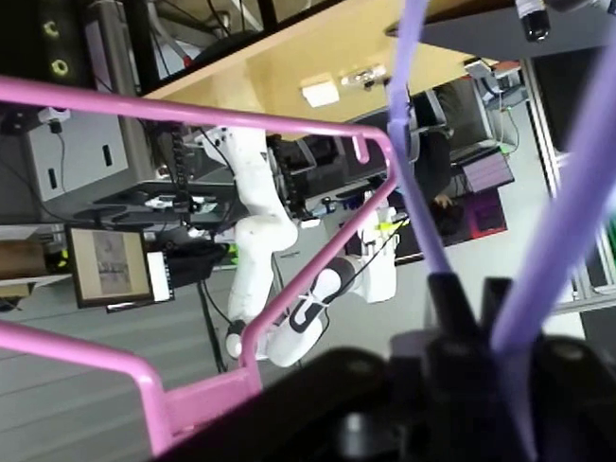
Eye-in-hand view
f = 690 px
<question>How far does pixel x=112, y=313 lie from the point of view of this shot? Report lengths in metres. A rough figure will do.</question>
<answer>3.78</answer>
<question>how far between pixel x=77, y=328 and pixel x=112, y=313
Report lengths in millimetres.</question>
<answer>245</answer>
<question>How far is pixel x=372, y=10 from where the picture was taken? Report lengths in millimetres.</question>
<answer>1534</answer>
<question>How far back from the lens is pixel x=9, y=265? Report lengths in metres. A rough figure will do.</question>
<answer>3.06</answer>
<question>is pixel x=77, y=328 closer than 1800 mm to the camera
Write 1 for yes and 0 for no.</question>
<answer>0</answer>
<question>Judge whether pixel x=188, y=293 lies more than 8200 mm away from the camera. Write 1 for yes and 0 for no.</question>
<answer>0</answer>
